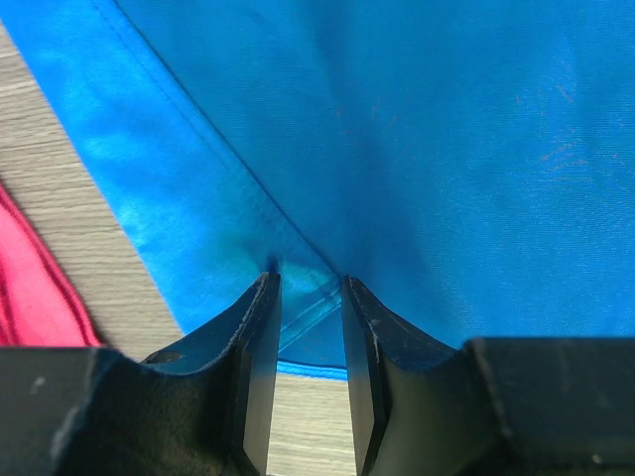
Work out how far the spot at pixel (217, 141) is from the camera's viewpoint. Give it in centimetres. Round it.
The camera is 14 centimetres from the spot at pixel (217, 141).

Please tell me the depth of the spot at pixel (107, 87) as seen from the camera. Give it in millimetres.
Looks like 140 millimetres.

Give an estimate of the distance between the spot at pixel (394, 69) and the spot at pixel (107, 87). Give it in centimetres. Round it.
Straight line: 10 centimetres.

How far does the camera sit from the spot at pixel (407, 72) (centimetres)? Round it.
The camera is 12 centimetres from the spot at pixel (407, 72).

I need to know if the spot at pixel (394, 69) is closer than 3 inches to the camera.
No

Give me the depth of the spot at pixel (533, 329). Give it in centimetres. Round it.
It's roughly 14 centimetres from the lens.

